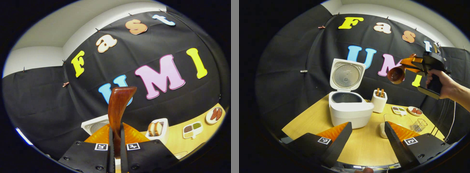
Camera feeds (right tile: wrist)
Can you tell if the small divided dish at x=398, y=110 is more than 440mm away from the camera? Answer yes or no. -> yes
What's the camera depth reading for the white bowl at x=382, y=130? -> around 349mm
Work out how far the wooden table at x=309, y=119 is from the camera's viewpoint. -> around 396mm
